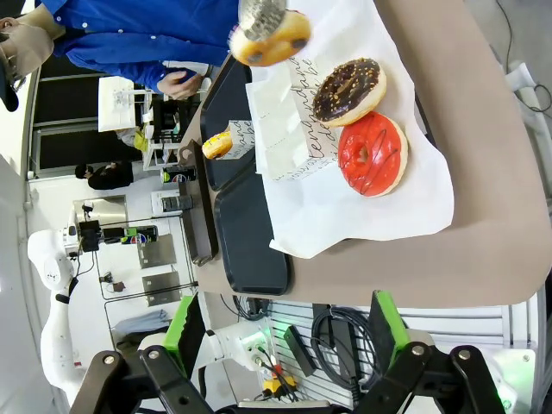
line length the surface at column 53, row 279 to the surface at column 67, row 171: 406.6 cm.
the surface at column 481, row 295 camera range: 25.8 cm.
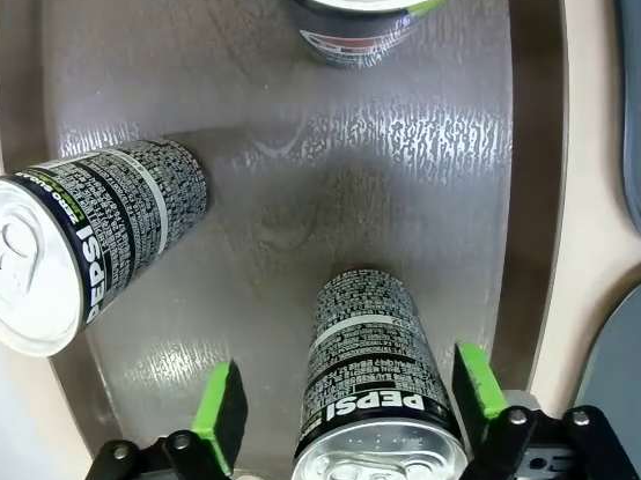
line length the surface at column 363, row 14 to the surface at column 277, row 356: 19.7 cm.
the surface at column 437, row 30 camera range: 17.3 cm.
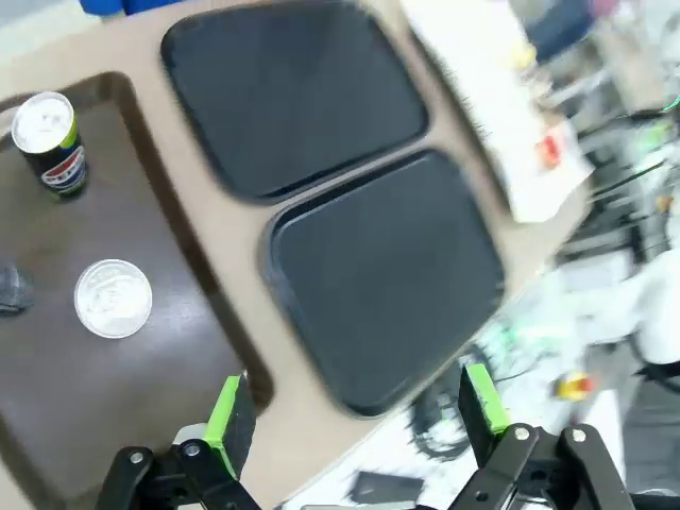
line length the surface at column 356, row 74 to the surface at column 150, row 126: 28.8 cm.
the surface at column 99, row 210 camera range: 32.3 cm.
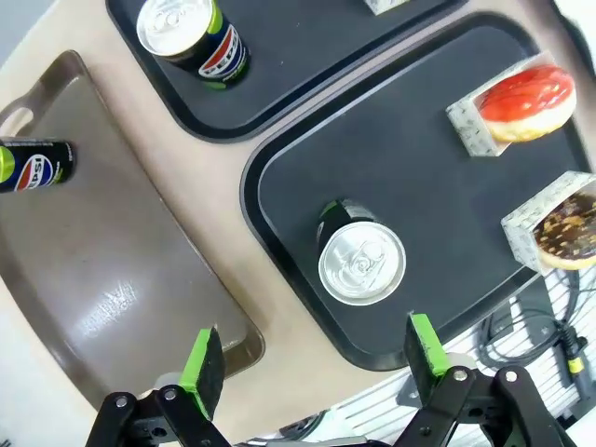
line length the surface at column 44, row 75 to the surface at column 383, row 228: 37.8 cm.
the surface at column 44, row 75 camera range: 26.9 cm.
